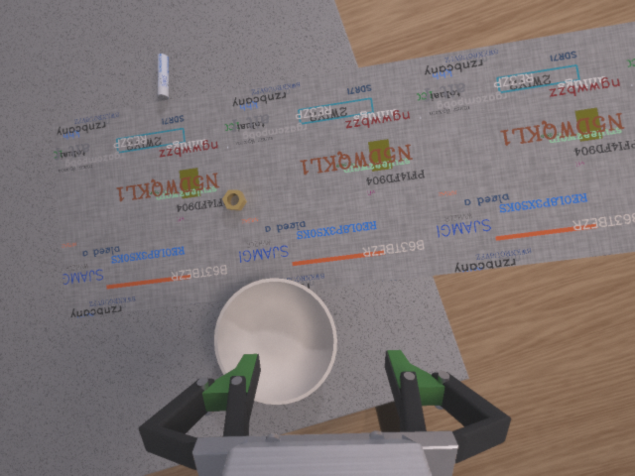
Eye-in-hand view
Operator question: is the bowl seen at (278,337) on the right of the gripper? No
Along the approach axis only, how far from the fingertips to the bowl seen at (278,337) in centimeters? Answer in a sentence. I'd say 11.7 cm.
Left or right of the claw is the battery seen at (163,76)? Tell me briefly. Left, no doubt.
